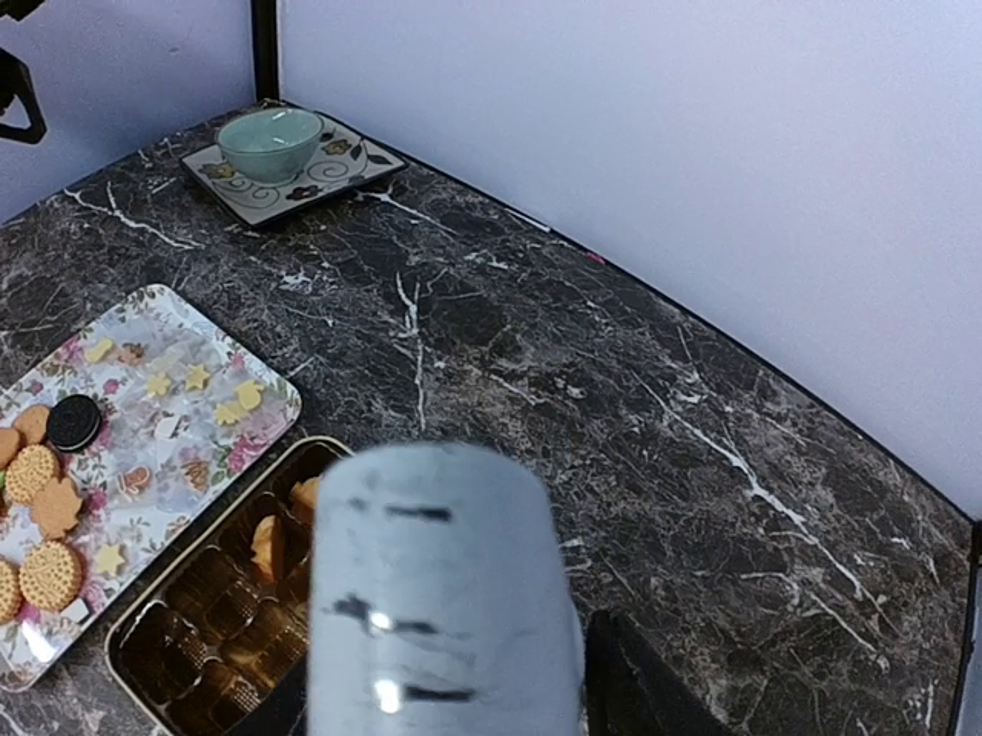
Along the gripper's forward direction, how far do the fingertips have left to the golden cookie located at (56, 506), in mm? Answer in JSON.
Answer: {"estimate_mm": 134}
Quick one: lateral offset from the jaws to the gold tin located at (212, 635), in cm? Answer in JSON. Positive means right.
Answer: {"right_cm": -13.8}
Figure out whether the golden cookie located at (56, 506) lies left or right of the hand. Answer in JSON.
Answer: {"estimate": "left"}
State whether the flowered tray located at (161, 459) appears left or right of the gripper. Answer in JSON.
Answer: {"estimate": "left"}
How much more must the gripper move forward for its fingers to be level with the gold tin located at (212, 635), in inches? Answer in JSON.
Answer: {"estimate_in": 3.2}
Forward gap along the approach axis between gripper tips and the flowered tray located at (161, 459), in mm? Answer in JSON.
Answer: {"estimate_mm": 195}
